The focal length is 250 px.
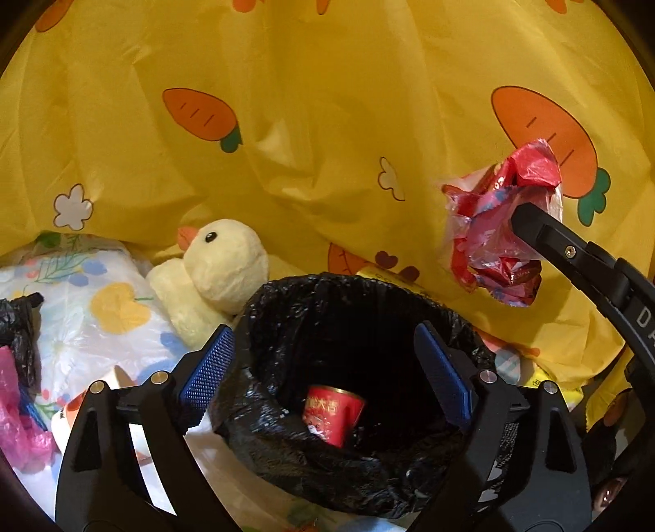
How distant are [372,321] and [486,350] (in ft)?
0.48

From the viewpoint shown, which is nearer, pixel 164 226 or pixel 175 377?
pixel 175 377

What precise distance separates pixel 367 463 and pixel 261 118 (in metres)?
0.37

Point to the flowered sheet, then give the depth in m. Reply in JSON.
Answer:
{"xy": [119, 311], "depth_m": 0.204}

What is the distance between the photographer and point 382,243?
37.4 centimetres

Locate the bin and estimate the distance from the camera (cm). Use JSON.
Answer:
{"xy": [287, 311], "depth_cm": 25.4}

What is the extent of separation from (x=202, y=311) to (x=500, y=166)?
1.149 feet

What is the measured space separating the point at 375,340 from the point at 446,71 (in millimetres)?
325

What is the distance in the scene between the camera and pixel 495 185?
84mm

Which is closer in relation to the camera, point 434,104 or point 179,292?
point 434,104

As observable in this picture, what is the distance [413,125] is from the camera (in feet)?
0.71

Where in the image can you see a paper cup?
[74, 407]

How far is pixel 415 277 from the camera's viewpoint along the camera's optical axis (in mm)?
384

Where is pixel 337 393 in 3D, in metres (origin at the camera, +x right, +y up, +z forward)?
(0.014, -0.139, 0.235)

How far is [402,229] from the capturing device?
1.131 feet

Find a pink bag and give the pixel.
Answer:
(21, 413)

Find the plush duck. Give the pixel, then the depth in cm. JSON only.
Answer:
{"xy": [217, 270], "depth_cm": 29.9}

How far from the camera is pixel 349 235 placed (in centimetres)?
39.3

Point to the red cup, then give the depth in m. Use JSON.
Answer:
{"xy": [333, 414], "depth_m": 0.223}

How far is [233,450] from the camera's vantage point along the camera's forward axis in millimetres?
116

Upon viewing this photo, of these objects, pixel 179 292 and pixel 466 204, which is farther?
pixel 179 292

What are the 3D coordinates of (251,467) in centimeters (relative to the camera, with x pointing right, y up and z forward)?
(-4.6, -12.9, 11.1)

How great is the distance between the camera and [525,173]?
0.259 ft
